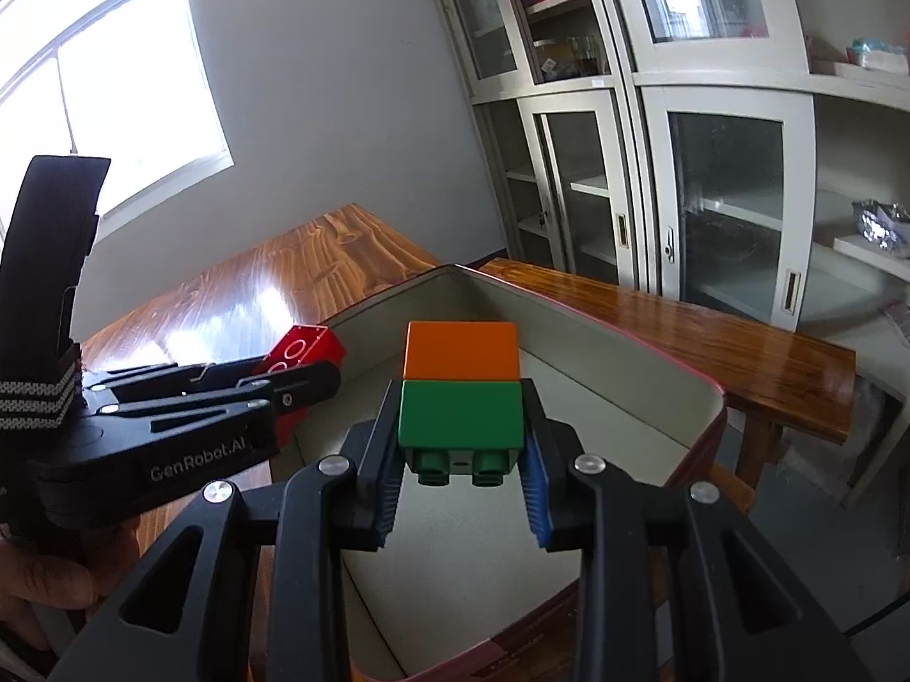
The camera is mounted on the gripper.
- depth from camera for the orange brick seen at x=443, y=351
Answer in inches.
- The depth is 4.2 inches.
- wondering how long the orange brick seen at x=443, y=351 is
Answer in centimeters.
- Around 3.1 centimeters long.
